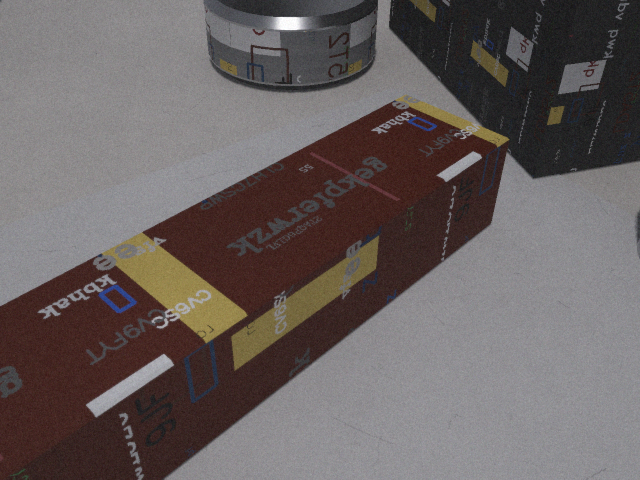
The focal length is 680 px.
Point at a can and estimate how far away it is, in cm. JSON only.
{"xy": [291, 40], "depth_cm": 30.3}
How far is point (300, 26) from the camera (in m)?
0.301
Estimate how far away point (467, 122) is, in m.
0.228
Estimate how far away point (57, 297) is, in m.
0.161
